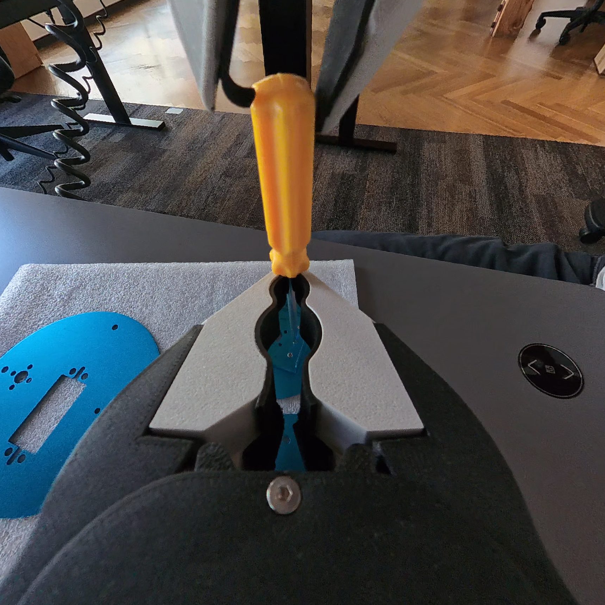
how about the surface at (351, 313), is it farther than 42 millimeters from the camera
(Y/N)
Y
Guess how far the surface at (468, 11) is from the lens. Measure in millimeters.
Depth: 2856 millimeters.
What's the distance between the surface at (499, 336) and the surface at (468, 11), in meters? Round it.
It's about 4.26 meters.
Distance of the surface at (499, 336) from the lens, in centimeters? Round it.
Close to 20 centimeters.
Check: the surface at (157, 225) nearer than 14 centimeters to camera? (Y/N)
N
